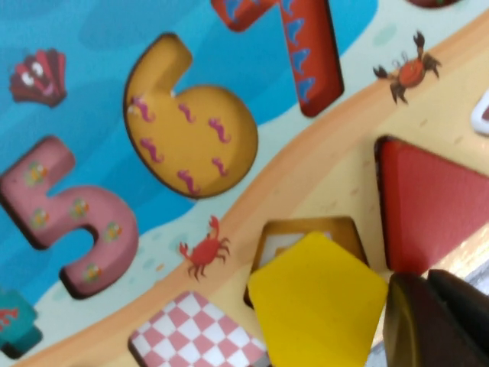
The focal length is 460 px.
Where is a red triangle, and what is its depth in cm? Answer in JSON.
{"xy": [432, 207], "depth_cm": 11.4}
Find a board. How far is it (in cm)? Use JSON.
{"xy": [92, 46], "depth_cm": 10.9}
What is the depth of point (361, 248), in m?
0.121
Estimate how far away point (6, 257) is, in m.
0.117
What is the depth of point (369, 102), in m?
0.115
